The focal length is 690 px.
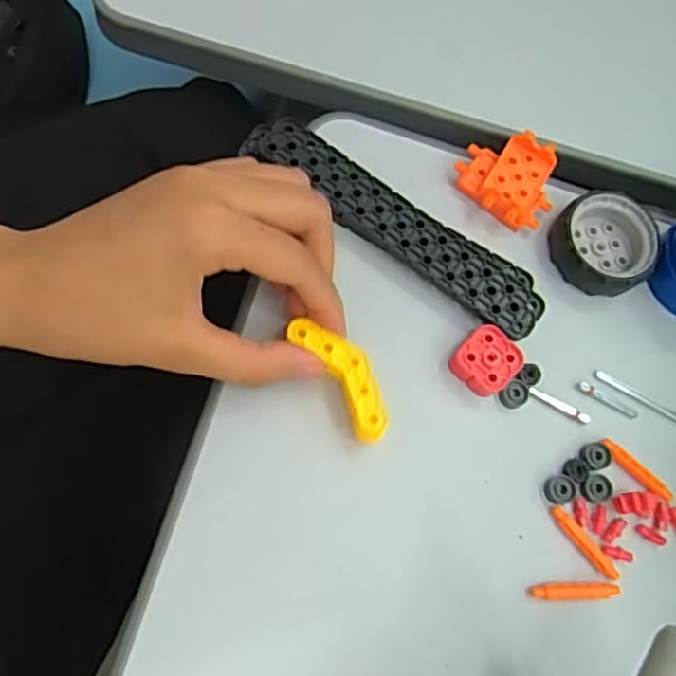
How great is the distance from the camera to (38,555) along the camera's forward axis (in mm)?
410

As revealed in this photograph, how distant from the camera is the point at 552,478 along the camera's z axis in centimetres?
30.0

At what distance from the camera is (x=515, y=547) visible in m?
0.291

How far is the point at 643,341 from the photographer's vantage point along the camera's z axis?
12.96 inches

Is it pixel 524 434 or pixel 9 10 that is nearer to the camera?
pixel 524 434

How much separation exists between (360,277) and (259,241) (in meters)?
0.079

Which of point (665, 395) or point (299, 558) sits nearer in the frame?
point (299, 558)

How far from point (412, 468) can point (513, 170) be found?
0.504ft

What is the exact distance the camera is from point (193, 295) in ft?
0.824

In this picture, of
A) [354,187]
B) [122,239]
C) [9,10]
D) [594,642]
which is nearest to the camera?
[122,239]

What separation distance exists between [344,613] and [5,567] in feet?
0.779

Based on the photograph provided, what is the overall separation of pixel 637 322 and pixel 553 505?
101mm

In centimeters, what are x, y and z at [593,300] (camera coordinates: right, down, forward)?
(12.4, -1.8, 33.4)

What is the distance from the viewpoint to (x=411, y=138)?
34.6cm

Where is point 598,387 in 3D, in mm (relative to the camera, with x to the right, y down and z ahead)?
(120, 23, 318)

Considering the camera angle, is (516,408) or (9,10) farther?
(9,10)

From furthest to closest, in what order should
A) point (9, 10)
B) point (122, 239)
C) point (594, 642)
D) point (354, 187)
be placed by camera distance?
point (9, 10) > point (354, 187) > point (594, 642) > point (122, 239)

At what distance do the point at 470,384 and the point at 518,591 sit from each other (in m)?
0.088

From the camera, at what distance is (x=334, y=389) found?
0.978 feet

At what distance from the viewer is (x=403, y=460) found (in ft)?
0.975

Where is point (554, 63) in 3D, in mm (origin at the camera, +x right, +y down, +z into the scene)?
(172, -219, 551)

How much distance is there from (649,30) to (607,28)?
30 millimetres

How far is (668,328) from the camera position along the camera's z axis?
334 mm
